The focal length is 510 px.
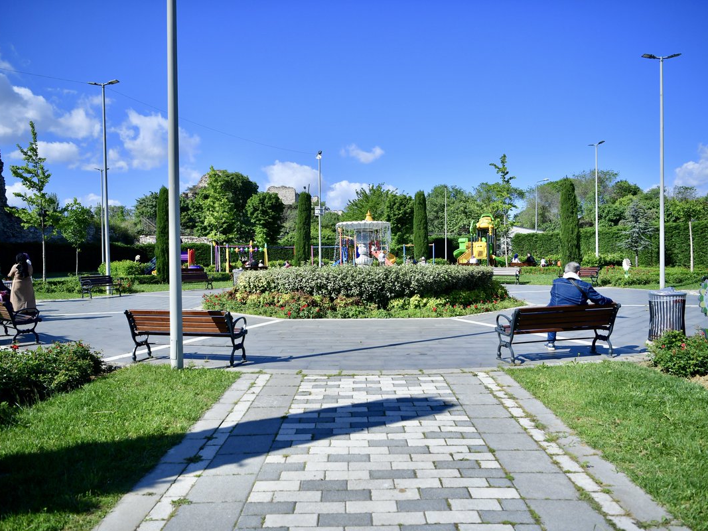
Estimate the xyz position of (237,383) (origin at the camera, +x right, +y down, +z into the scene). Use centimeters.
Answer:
(-148, 150, 649)

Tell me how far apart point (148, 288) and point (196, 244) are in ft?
69.8

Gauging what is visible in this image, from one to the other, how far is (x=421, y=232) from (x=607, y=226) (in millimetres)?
32935

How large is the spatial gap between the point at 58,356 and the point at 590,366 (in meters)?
7.05

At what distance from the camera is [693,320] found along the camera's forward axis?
11.7 m

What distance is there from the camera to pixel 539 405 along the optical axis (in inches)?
216

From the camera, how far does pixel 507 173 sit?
119 ft

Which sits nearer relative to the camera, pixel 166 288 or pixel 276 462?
pixel 276 462

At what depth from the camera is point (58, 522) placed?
308 centimetres

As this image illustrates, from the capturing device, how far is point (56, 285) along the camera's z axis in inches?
870

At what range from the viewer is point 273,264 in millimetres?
34251

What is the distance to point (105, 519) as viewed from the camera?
3159 mm

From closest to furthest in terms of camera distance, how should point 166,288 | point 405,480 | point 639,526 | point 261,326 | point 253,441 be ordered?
point 639,526 → point 405,480 → point 253,441 → point 261,326 → point 166,288

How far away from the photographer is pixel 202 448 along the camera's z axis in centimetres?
434

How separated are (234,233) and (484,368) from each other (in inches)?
1548

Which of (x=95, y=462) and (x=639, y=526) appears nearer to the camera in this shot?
(x=639, y=526)

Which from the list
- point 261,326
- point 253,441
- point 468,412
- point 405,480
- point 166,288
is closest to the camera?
point 405,480

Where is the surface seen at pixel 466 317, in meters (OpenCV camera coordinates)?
(2.81, 1.31, 12.71)

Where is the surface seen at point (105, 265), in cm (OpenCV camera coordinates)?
(-1219, -1, 2496)

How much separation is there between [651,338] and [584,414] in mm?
3621

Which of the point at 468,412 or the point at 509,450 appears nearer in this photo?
the point at 509,450

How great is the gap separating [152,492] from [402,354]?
5.27 meters

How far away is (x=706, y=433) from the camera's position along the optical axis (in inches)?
169
